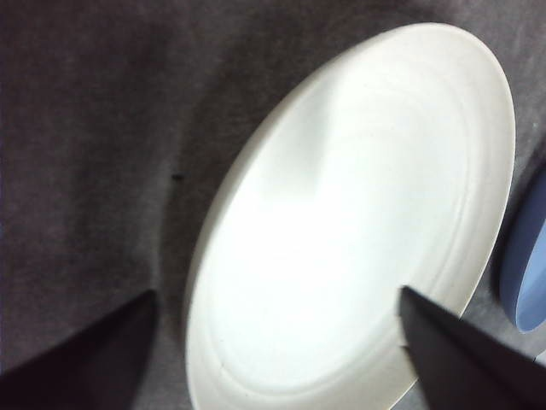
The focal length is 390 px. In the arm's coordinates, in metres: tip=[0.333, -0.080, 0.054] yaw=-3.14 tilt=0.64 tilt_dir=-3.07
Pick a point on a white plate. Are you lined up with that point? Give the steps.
White plate: pixel (358, 222)
Going straight down, the gripper lands at: (239, 267)
Offset right in the picture ≈ 0.067 m
Offset up in the picture ≈ 0.001 m
Picture right, in the arm's axes = (cos(yaw), sin(yaw)) = (cos(-3.14), sin(-3.14)) = (-1.000, -0.002)
Picture up, in the arm's axes = (-sin(yaw), cos(yaw)) = (0.002, -1.000)
Move = offset right · picture right + offset up · picture up = 0.067 · (-1.000, -0.002) + 0.001 · (0.002, -1.000) = (-0.067, -0.001) m
Target = tip + move = (0.333, -0.080) + (-0.067, -0.001) = (0.266, -0.081) m
Distance to move = √((-0.067)² + (-0.001)²) = 0.067 m
Lined up (within 0.02 m)? 0.067 ≥ 0.02, so no
